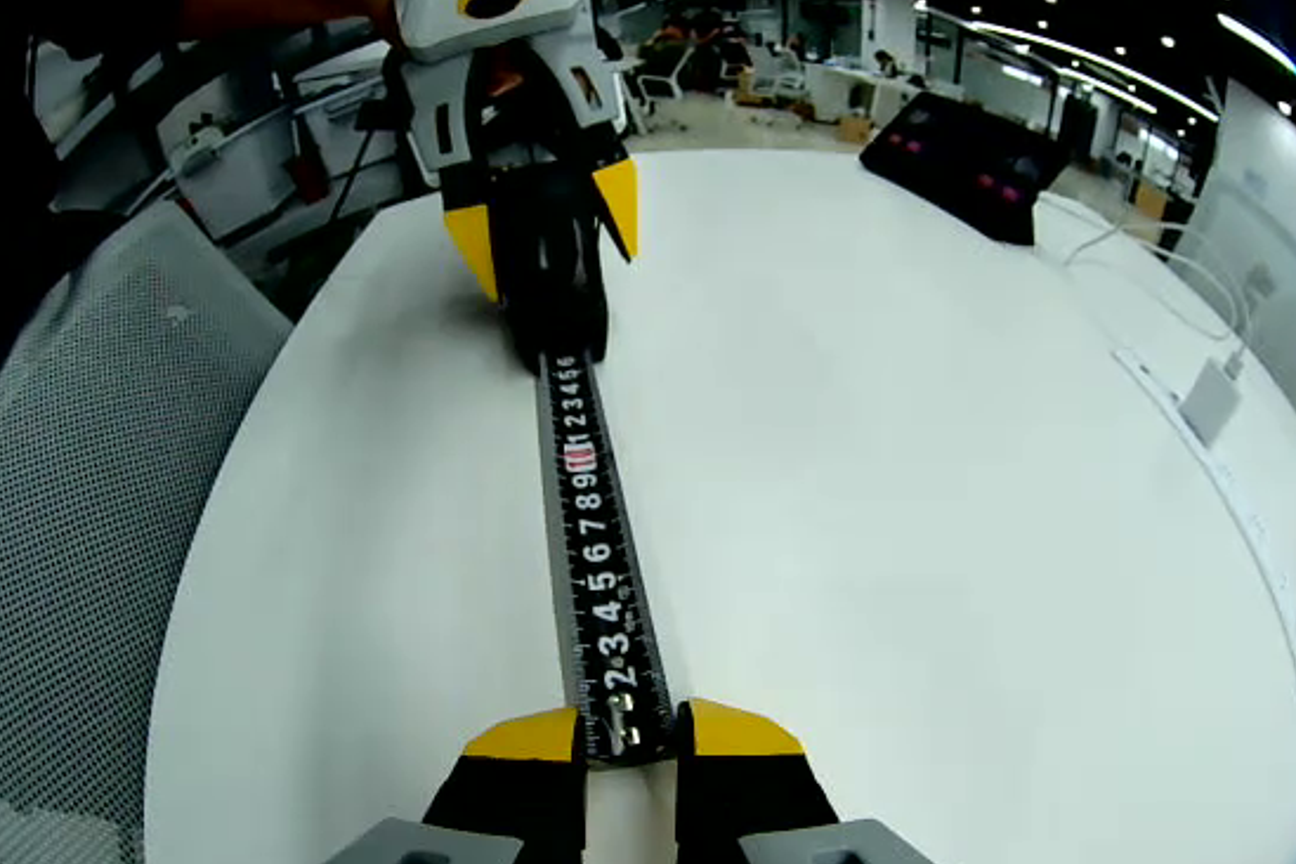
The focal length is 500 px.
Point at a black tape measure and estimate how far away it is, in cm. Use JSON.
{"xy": [610, 648], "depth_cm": 12.7}
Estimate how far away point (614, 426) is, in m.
0.196
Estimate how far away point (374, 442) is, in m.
0.202
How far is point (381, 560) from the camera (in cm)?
16.1
